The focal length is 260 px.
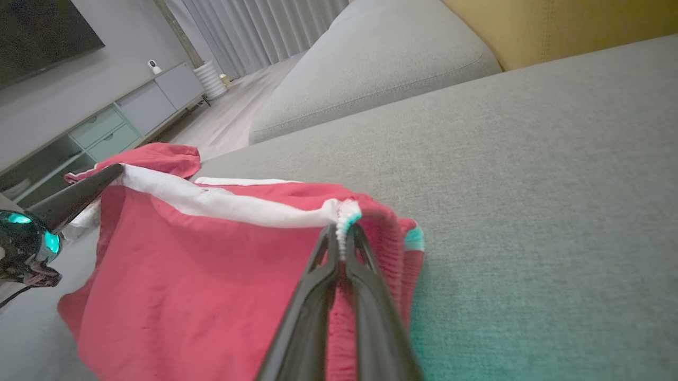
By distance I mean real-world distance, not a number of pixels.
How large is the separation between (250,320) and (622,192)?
21.0 centimetres

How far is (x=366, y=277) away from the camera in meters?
0.07

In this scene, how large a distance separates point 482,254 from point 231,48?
4.33 meters

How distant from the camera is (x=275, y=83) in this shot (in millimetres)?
2581

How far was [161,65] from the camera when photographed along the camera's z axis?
2.77m

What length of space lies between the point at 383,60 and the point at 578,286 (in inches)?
21.41

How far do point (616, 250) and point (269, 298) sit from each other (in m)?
0.17

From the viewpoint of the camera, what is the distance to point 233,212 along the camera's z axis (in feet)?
0.52

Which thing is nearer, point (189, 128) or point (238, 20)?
point (189, 128)

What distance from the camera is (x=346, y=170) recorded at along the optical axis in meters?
0.23

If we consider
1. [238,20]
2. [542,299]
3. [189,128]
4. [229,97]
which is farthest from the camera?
[238,20]

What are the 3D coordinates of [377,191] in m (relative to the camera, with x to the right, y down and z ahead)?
(0.029, -0.015, 0.198)

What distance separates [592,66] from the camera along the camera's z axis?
23.0 cm

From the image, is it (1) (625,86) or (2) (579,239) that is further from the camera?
(1) (625,86)

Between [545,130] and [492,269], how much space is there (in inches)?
4.89

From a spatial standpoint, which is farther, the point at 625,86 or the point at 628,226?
the point at 625,86

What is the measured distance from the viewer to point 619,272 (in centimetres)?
10.8

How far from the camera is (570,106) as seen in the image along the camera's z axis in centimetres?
19.4

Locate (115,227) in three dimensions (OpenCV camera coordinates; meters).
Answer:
(-0.216, 0.016, 0.245)

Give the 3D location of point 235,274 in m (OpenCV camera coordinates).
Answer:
(-0.065, 0.040, 0.164)

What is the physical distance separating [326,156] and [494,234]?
175mm

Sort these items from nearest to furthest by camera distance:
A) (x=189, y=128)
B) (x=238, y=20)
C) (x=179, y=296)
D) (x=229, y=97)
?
(x=179, y=296)
(x=189, y=128)
(x=229, y=97)
(x=238, y=20)

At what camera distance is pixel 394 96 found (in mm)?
485
